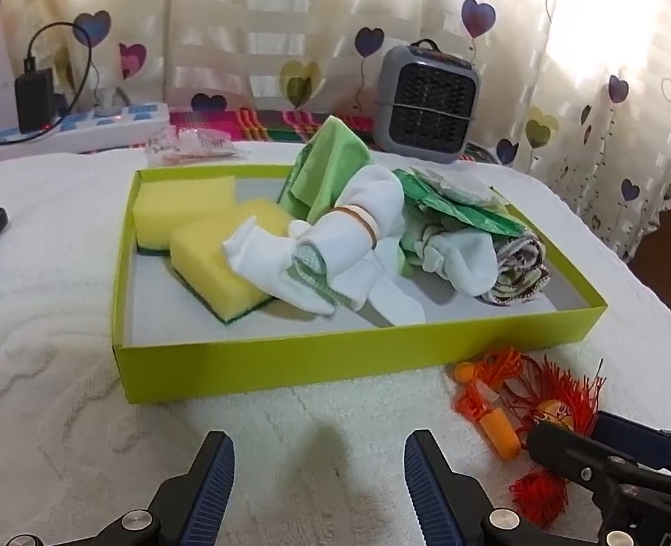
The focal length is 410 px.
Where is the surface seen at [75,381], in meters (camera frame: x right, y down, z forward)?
(-0.114, 0.044, 0.148)

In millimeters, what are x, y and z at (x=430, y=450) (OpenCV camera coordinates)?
(26, 46, 100)

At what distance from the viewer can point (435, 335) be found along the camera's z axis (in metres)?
0.174

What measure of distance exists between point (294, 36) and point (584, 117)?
1.782 ft

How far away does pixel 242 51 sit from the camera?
1.475 ft

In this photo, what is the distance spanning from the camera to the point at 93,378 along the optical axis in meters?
0.152

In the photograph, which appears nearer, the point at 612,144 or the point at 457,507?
the point at 457,507

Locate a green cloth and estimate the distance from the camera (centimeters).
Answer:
(329, 170), 22.5 centimeters

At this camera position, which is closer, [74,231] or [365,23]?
[74,231]

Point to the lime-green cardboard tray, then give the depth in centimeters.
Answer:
[352,354], 16.5 centimeters

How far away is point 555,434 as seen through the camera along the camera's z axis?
14.4 cm

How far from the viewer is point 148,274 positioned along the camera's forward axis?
203 mm

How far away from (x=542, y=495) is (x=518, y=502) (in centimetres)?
1.1

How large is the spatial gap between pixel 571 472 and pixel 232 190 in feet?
0.731

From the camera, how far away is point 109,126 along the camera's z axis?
1.168 ft

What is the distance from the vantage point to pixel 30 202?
240 mm

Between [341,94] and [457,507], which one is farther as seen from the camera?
[341,94]

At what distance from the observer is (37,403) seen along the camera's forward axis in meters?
0.134

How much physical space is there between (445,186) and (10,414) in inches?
10.14
